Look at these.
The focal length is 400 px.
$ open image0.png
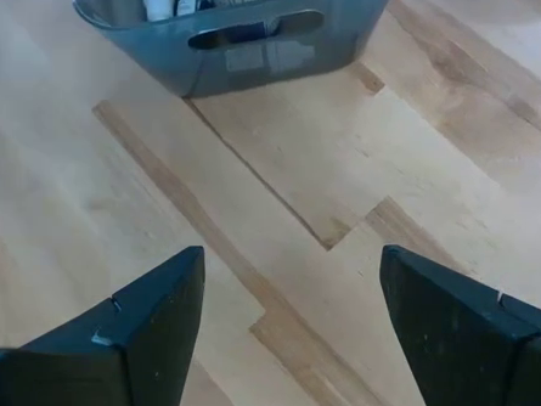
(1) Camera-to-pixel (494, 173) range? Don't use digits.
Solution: Two hundred seven millimetres.
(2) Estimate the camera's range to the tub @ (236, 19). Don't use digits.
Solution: One hundred fifty-three millimetres.
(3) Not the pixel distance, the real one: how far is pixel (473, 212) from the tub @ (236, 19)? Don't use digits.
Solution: One hundred forty-nine millimetres.
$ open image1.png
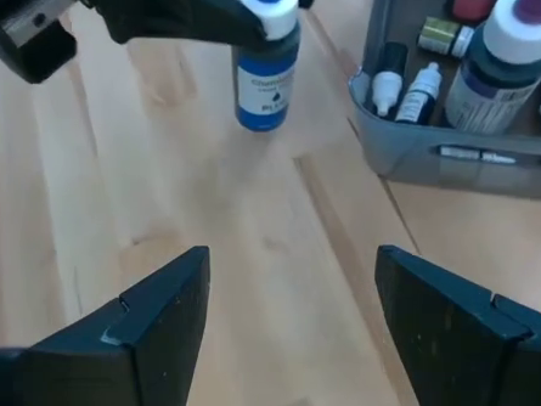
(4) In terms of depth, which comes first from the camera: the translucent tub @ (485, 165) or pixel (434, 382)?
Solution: Pixel (434, 382).
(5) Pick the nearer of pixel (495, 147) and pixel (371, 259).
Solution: Pixel (495, 147).
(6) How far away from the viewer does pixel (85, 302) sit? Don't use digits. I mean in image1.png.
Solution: Two hundred fifty-eight millimetres.
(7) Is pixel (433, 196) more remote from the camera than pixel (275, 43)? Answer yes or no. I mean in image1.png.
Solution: Yes.
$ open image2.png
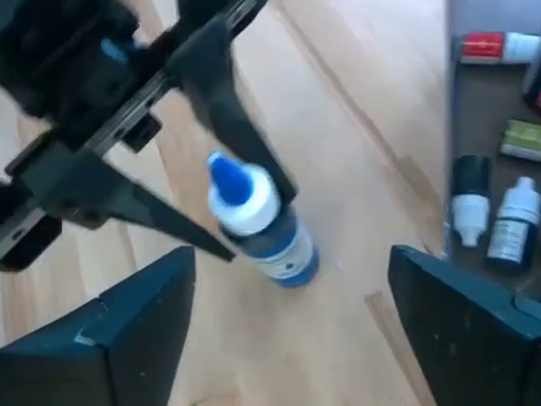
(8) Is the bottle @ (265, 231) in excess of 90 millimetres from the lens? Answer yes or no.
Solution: Yes.
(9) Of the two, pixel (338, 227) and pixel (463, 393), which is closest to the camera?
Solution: Pixel (463, 393).
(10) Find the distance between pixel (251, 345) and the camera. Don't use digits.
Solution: Two hundred thirty-six millimetres.
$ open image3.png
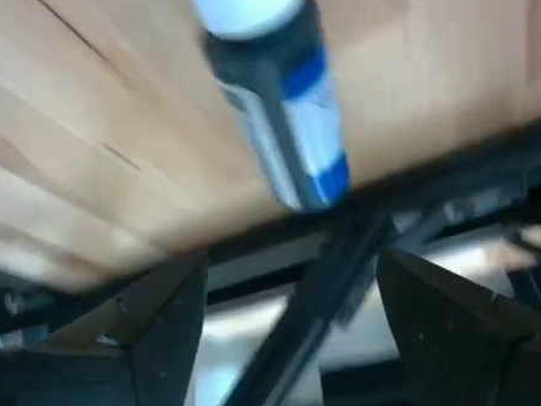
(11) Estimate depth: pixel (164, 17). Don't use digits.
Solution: One hundred twenty-three millimetres.
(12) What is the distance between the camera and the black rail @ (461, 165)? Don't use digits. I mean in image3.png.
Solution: One hundred eighty-three millimetres.
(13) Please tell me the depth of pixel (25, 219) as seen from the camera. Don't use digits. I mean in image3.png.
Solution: Two hundred ten millimetres.
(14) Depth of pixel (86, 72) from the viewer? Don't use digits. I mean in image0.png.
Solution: Two hundred thirty-eight millimetres.
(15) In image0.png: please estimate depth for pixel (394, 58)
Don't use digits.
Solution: Two hundred twenty-three millimetres.
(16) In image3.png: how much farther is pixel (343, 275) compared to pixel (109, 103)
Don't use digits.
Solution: Thirty-six millimetres.
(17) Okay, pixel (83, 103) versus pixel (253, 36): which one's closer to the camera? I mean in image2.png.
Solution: Pixel (83, 103).
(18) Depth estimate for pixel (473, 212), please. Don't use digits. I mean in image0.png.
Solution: Two hundred four millimetres.
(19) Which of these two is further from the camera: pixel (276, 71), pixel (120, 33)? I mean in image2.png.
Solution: Pixel (276, 71).
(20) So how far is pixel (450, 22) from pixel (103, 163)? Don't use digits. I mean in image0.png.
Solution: Two hundred thirteen millimetres.
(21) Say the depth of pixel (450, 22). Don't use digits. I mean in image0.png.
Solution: Two hundred twenty-three millimetres.
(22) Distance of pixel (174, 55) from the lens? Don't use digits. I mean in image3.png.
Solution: One hundred thirty-five millimetres.
